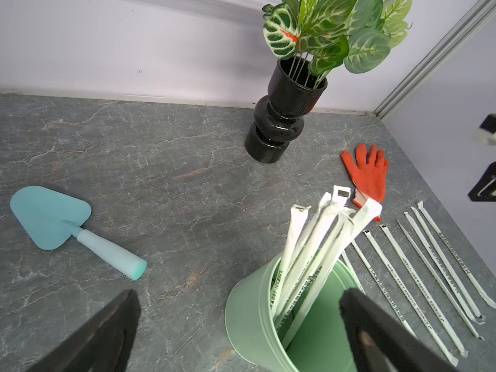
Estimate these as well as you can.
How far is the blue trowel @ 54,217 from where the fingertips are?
Approximately 326 millimeters

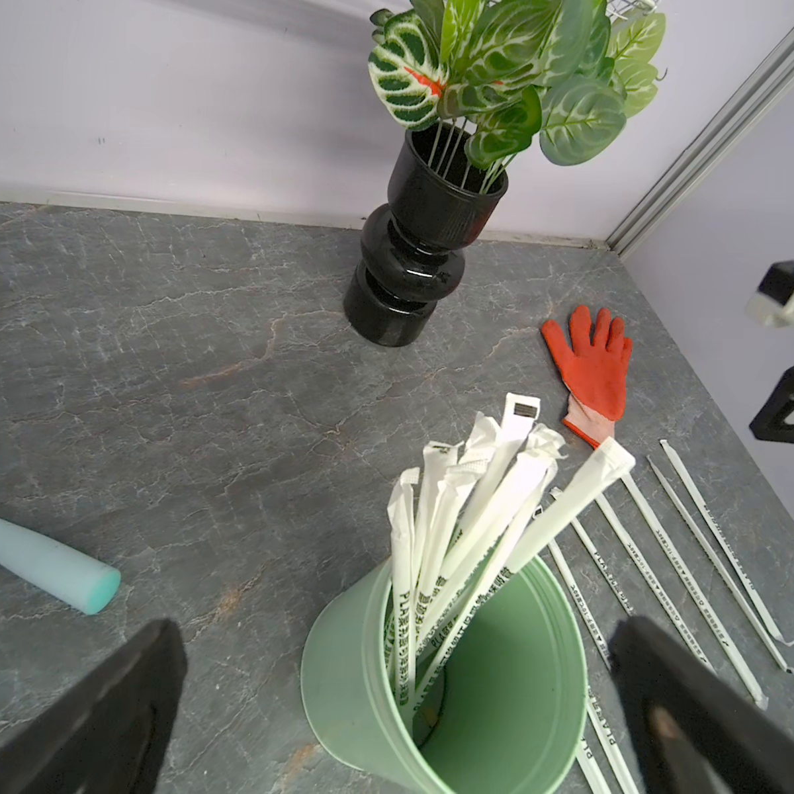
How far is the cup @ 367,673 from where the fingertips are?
Approximately 113 millimeters

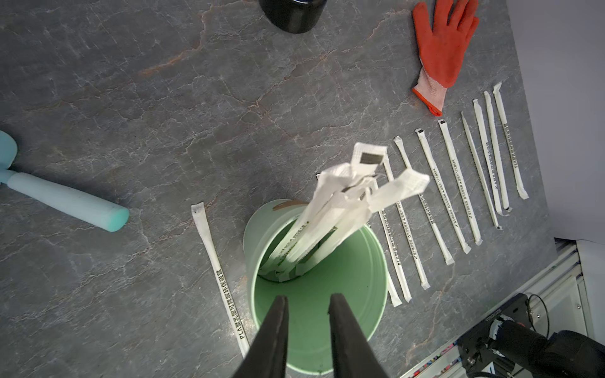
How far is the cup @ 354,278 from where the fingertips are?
Approximately 116 millimeters

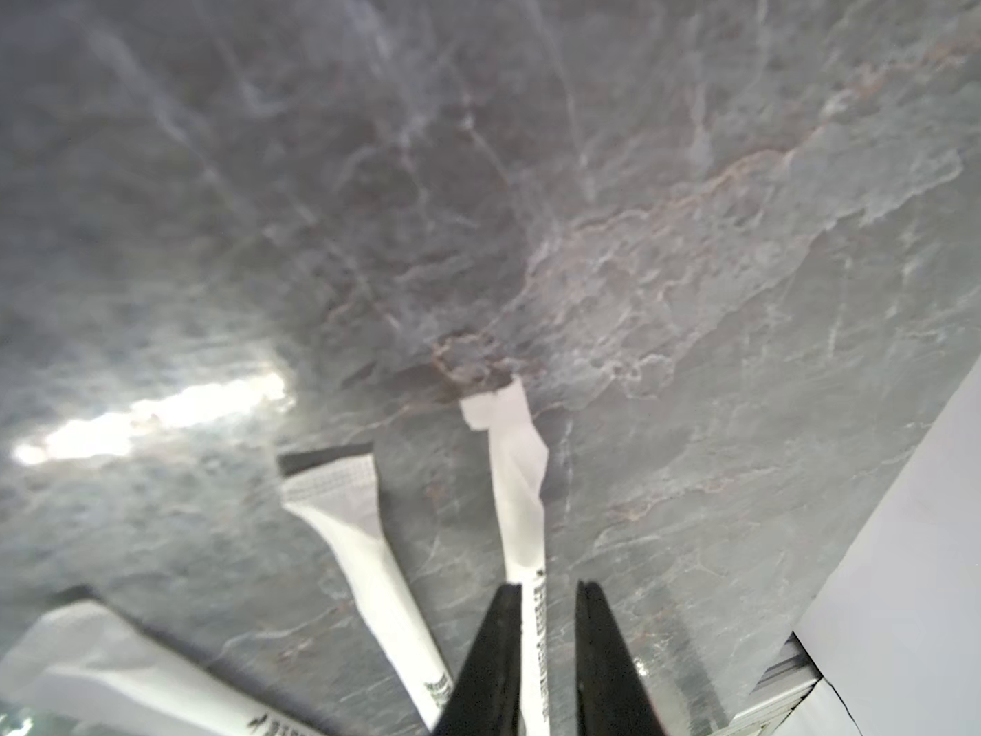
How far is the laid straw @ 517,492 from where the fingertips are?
Approximately 26 millimeters

